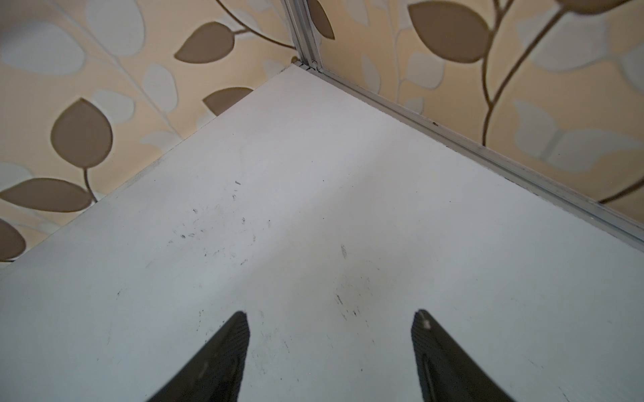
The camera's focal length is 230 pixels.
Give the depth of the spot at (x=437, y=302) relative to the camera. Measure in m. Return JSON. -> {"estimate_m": 0.189}
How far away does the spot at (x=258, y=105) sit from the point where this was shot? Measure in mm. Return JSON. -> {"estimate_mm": 434}
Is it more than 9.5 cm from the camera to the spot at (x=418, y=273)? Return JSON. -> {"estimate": true}
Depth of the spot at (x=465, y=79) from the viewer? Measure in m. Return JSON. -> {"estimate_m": 0.280}
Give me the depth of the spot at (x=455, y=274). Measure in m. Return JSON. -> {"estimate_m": 0.196}
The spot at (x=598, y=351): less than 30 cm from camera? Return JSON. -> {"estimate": true}
